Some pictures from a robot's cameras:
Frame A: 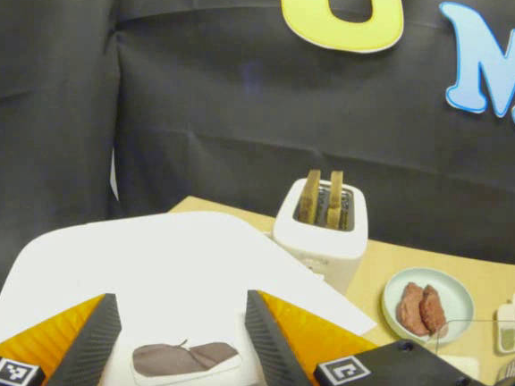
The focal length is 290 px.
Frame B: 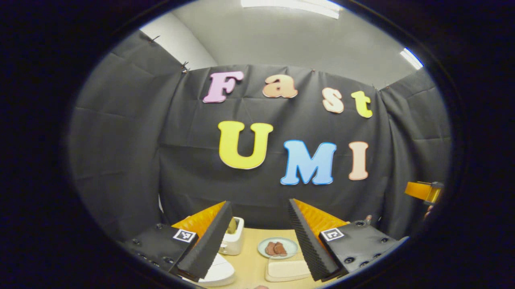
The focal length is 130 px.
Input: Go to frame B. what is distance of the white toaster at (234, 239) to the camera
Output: About 16.7 inches
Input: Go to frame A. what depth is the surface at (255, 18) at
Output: About 24.6 inches
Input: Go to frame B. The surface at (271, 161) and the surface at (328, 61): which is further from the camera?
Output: The surface at (328, 61)
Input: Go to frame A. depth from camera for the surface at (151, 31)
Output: About 27.6 inches
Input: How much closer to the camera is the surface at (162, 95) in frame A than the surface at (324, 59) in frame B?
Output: 36.9 inches
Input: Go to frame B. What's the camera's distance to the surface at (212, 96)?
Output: About 37.1 inches
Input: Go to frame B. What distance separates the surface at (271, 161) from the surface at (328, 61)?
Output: About 102.9 inches
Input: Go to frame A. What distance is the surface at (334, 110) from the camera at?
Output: About 27.1 inches
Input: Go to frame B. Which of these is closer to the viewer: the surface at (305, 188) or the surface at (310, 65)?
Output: The surface at (305, 188)
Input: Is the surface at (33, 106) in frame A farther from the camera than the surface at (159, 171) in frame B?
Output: No
